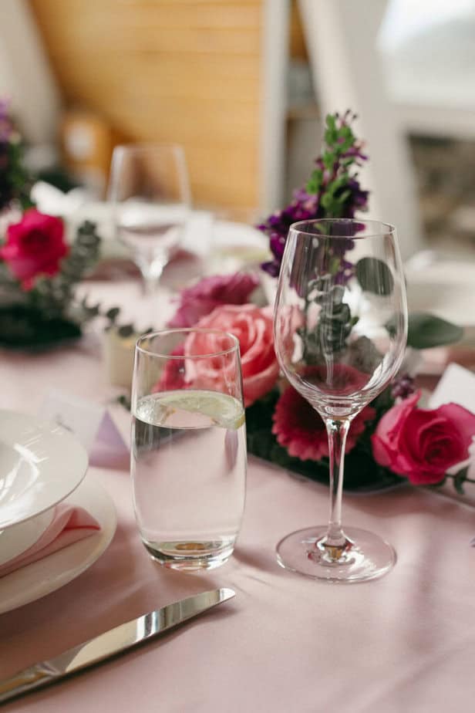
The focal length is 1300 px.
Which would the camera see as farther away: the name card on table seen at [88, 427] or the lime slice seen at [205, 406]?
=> the name card on table
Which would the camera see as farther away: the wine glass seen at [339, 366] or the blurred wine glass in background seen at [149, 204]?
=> the blurred wine glass in background
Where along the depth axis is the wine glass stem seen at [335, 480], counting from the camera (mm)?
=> 841 mm
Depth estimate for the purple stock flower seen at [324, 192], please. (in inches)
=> 37.3 in
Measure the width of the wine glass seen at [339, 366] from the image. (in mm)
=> 72 mm
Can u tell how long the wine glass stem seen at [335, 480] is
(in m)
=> 0.082 m
